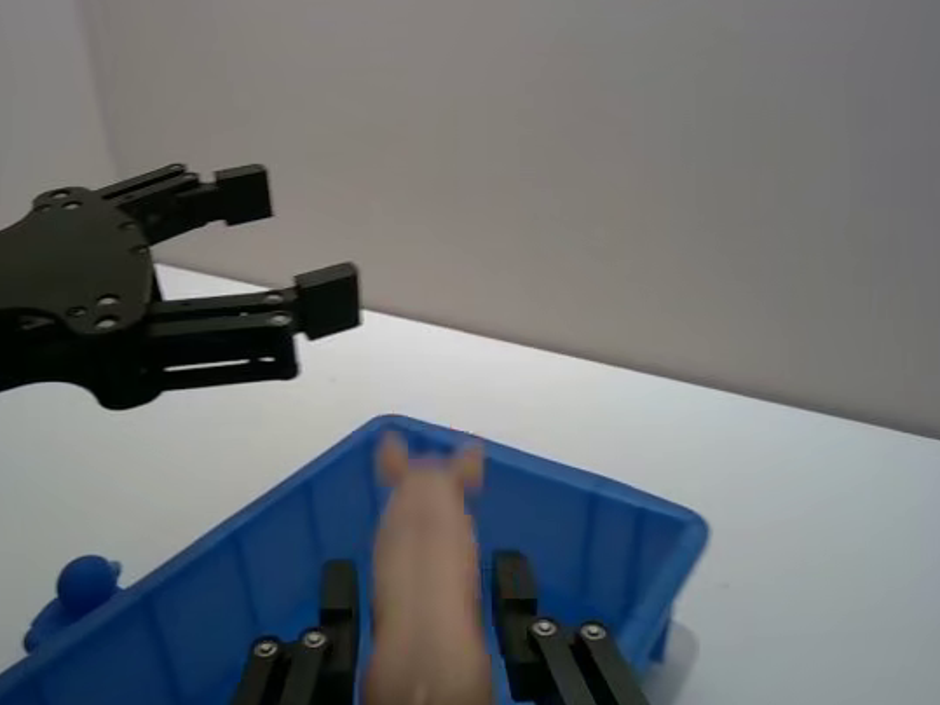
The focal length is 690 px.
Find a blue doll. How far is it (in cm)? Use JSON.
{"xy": [86, 583], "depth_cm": 32.4}
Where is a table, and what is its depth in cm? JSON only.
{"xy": [827, 510], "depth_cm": 40.1}
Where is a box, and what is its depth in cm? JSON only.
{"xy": [618, 527], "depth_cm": 31.4}
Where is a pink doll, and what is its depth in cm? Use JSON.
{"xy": [426, 543], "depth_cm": 15.2}
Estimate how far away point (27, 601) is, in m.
0.372
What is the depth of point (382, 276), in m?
0.694
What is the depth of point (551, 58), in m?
0.510
